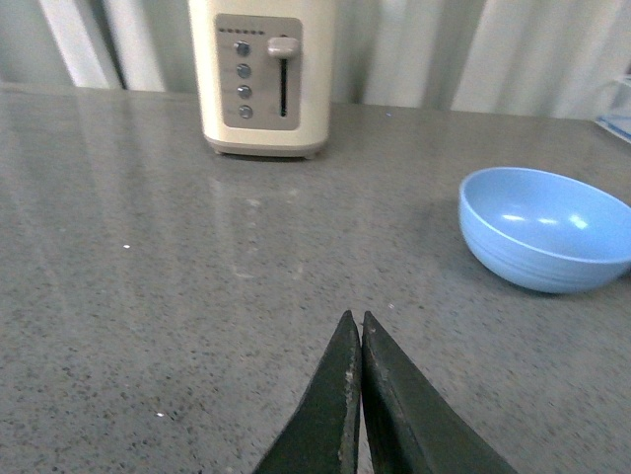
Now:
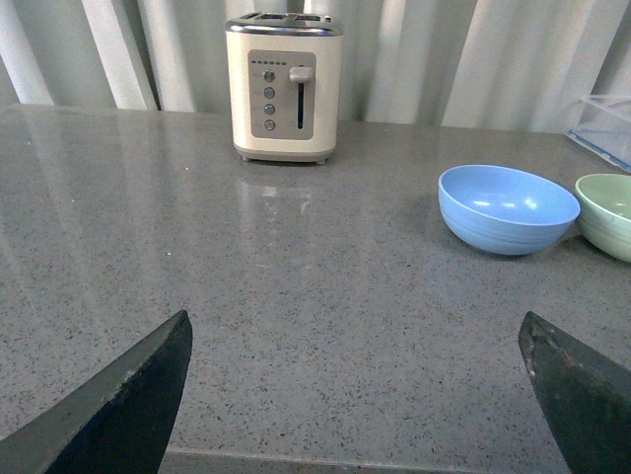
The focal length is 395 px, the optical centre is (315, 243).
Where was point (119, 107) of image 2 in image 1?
[76, 84]
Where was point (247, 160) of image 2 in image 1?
[220, 154]
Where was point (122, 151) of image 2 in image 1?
[71, 141]
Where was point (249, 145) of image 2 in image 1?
[222, 136]
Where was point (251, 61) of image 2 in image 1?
[220, 29]
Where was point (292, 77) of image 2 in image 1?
[272, 51]
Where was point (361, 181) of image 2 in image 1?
[358, 181]
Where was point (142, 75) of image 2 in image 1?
[101, 47]
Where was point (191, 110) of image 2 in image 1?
[161, 88]
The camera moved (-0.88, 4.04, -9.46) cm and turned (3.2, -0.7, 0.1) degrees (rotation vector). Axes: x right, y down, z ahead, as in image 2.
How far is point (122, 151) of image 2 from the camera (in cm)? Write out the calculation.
In image 1: (71, 141)
Lens distortion: small
With the camera's turn undone = (71, 141) rotated by (-3.2, 0.7, -0.1) degrees = (80, 165)
Parallax in x = 80 − 122 = -42 px
Pixels from centre = 80 − 315 = -235 px
Depth = (focal length × move right − pixels from centre × move ahead) ÷ parallax = (395 × (-0.88) − (-235) × (-9.46)) ÷ (-42) = (-347.6 − 2223.1) ÷ (-42) = -2570.7 ÷ (-42) = 61.2 cm
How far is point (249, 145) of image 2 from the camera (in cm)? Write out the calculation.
In image 1: (222, 136)
Lens distortion: small
With the camera's turn undone = (222, 136) rotated by (-3.2, 0.7, -0.1) degrees = (228, 160)
Parallax in x = 228 − 249 = -21 px
Pixels from centre = 228 − 315 = -87 px
Depth = (focal length × move right − pixels from centre × move ahead) ÷ parallax = (395 × (-0.88) − (-87) × (-9.46)) ÷ (-21) = (-347.6 − 823.02) ÷ (-21) = -1170.62 ÷ (-21) = 55.7 cm
